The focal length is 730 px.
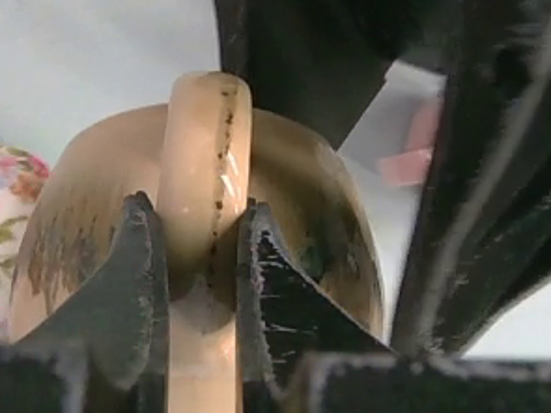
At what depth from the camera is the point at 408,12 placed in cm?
19.5

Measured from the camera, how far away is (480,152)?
0.142m

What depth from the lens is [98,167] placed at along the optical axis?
169 millimetres

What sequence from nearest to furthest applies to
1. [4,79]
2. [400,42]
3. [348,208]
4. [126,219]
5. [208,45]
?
[126,219], [348,208], [400,42], [4,79], [208,45]

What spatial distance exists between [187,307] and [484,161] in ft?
0.205

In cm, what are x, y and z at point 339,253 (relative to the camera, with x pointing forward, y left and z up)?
(17.5, -1.5, -1.1)

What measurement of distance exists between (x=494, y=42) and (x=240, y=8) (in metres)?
0.075

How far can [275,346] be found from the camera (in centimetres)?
8.2

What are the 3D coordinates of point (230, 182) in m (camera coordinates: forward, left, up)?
(0.132, 0.008, 0.005)

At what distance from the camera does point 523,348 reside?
47.6 centimetres

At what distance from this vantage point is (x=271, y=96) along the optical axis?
0.199 m

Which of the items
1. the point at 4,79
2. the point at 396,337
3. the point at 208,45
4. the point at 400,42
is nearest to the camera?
the point at 396,337

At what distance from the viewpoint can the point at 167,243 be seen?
129 millimetres

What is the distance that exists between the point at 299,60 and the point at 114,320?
12.7 centimetres

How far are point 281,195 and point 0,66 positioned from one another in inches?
10.64

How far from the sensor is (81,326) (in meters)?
0.088

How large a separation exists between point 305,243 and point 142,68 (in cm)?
26.6

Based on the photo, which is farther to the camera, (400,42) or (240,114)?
(400,42)

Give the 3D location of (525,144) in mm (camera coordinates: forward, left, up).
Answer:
(153, -51, 13)

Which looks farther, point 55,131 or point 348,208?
point 55,131

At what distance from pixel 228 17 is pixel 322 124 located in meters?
0.045

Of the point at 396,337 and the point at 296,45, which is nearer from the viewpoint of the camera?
the point at 396,337

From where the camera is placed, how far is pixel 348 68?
0.216 m
